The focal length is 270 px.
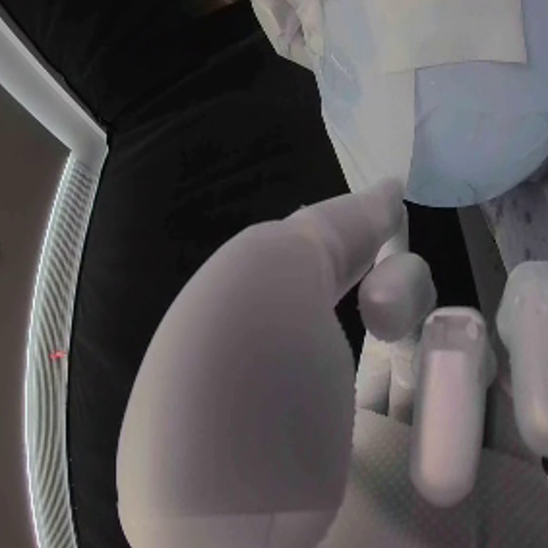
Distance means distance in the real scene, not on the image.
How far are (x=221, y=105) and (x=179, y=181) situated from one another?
12.05 inches

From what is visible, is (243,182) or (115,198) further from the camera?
(115,198)

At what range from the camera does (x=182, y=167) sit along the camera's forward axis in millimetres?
1067

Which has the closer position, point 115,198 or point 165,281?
point 165,281

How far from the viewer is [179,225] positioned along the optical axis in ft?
3.28

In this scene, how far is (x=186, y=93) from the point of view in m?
1.17

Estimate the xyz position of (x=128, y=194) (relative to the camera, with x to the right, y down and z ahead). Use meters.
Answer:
(-0.723, -0.309, 1.216)

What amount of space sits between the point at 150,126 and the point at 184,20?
0.47m

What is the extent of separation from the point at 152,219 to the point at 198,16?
72.6 centimetres

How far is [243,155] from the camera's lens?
0.93 meters

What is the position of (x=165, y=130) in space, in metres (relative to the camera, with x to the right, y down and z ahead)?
(-0.544, -0.547, 1.197)

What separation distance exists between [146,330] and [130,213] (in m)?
0.47

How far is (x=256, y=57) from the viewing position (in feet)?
3.39

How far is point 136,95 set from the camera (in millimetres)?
1262

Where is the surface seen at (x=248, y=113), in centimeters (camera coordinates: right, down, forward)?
(-11.5, -49.4, 97.3)

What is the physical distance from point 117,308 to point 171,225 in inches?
15.66

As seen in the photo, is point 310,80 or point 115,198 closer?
point 310,80

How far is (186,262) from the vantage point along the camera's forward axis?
94.1 centimetres

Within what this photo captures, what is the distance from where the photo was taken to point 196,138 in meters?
1.07

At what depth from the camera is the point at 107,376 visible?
3.430 feet

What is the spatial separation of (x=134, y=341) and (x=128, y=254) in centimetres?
31.3
